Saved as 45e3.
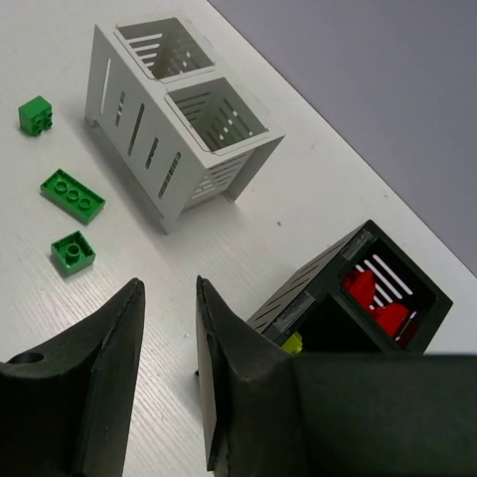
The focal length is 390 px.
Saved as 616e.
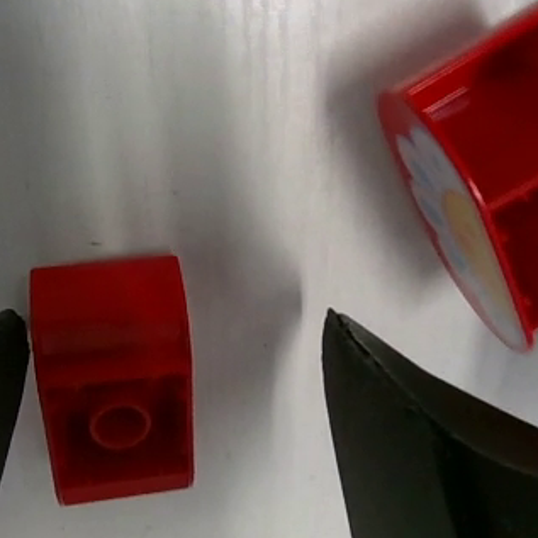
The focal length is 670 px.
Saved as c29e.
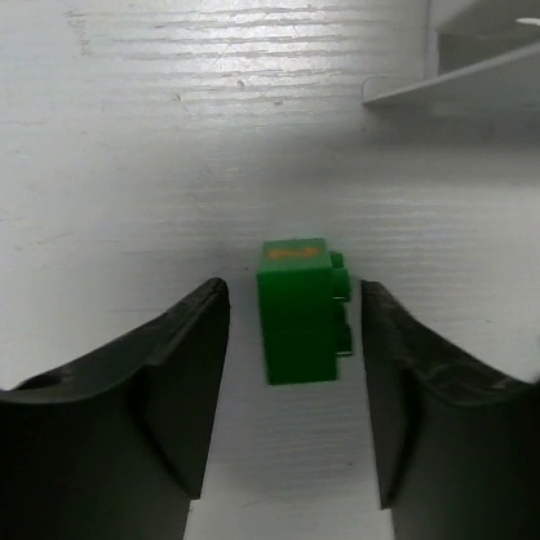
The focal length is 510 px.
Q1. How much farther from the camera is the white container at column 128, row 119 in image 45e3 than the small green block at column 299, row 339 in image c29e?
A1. 26.9 cm.

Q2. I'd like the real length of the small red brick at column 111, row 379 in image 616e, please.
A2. Roughly 5.6 cm.

